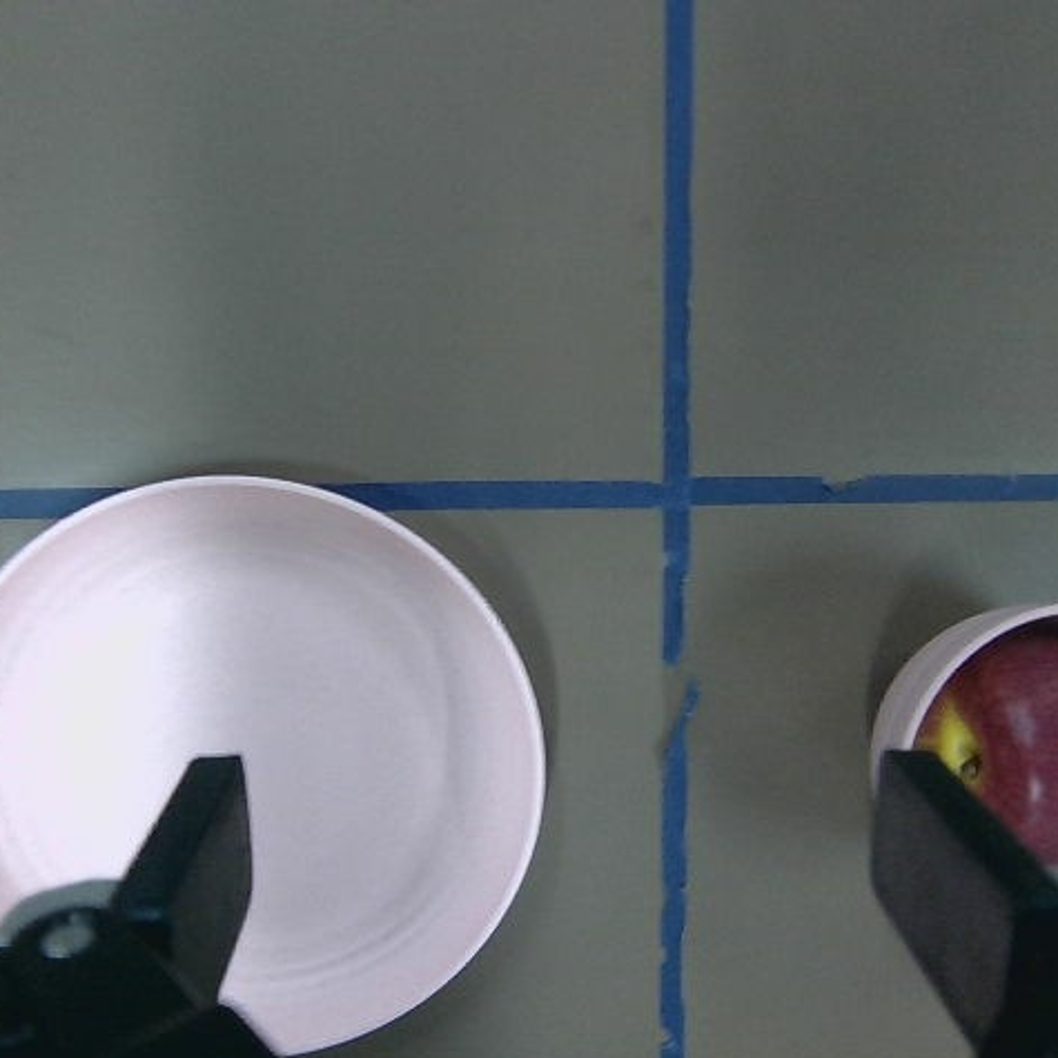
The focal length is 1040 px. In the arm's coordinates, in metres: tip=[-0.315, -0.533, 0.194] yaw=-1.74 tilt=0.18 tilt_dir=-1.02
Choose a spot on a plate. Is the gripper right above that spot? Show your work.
Plate: pixel (270, 622)
Where the gripper would land: (460, 602)
Error right in the image ≈ -0.060 m
Error up in the image ≈ -0.004 m
Image right, in the arm's axes = (cos(yaw), sin(yaw)) = (cos(-1.74), sin(-1.74)) = (-0.168, -0.986)
Image up, in the arm's axes = (-sin(yaw), cos(yaw)) = (0.986, -0.168)
Move = error right × image right + error up × image up = -0.060 × (-0.168, -0.986) + (-0.004) × (0.986, -0.168) = (0.006, 0.060) m
Goal = tip + move = (-0.315, -0.533) + (0.006, 0.060) = (-0.309, -0.473) m
Length of the move = √(0.006² + 0.060²) = 0.060 m
Lined up (within 0.02 m)? 0.060 ≥ 0.02, so no
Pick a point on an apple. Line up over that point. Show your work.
Apple: pixel (1056, 725)
Where the gripper would land: (460, 602)
Error right in the image ≈ 0.176 m
Error up in the image ≈ -0.037 m
Image right, in the arm's axes = (cos(yaw), sin(yaw)) = (cos(-1.74), sin(-1.74)) = (-0.168, -0.986)
Image up, in the arm's axes = (-sin(yaw), cos(yaw)) = (0.986, -0.168)
Move = error right × image right + error up × image up = 0.176 × (-0.168, -0.986) + (-0.037) × (0.986, -0.168) = (-0.066, -0.167) m
Goal = tip + move = (-0.315, -0.533) + (-0.066, -0.167) = (-0.381, -0.700) m
Length of the move = √((-0.066)² + (-0.167)²) = 0.180 m
Lined up before the move (within 0.02 m)? 0.180 ≥ 0.02, so no
